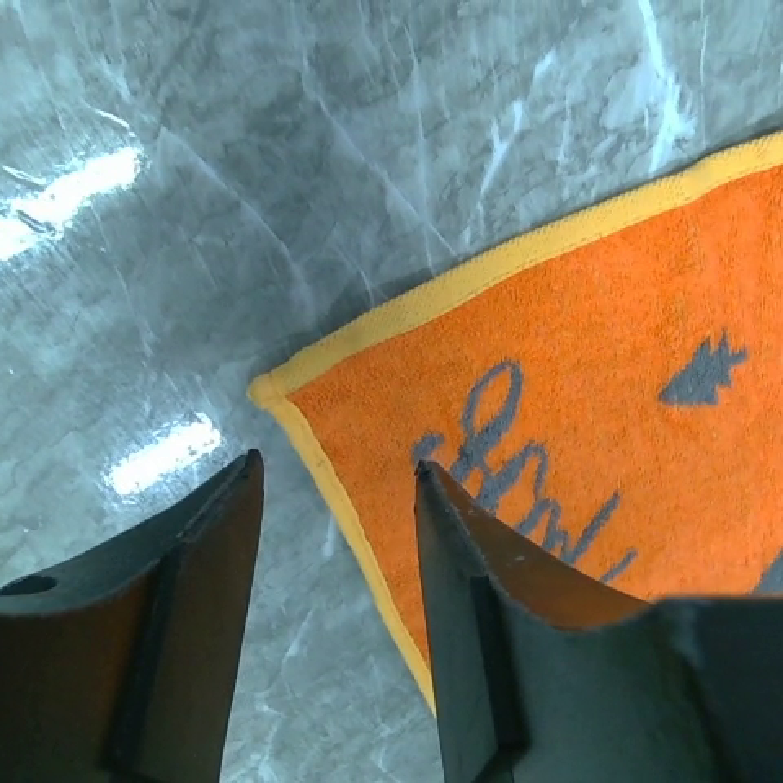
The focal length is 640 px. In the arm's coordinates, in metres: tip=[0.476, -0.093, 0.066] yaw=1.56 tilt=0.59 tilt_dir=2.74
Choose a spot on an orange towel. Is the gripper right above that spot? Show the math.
Orange towel: at (650, 379)
Spot straight below the gripper: (305, 402)
Offset right in the image ~ 0.121 m
Offset up in the image ~ -0.001 m
Image right, in the arm's axes = (cos(yaw), sin(yaw)) = (cos(1.56), sin(1.56)) = (0.011, 1.000)
Image up, in the arm's axes = (-sin(yaw), cos(yaw)) = (-1.000, 0.011)
Move = offset right * image right + offset up * image up = 0.121 * (0.011, 1.000) + (-0.001) * (-1.000, 0.011) = (0.002, 0.121) m
Goal = tip + move = (0.476, -0.093) + (0.002, 0.121) = (0.478, 0.028) m
Length of the move = sqrt(0.002**2 + 0.121**2) = 0.121 m
Lined up (within 0.02 m)? 0.121 >= 0.02, so no
